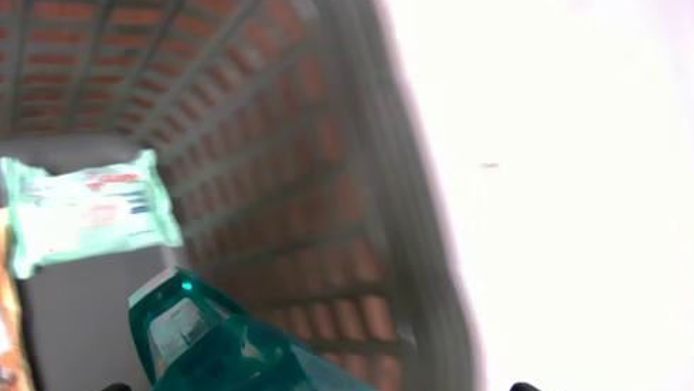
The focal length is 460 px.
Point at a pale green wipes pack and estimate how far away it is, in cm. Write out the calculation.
Pixel: (94, 211)
Opposite edges: (12, 218), (168, 194)
Apparent size = sqrt((168 - 12)**2 + (218 - 194)**2) = 158 px
Actual size ~ 11.2 cm
Distance = focal length * actual size / apparent size = 460 * 11.2 / 158 = 32.6 cm
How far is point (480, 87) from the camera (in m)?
0.47
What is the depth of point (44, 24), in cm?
23.6
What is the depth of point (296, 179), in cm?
28.3
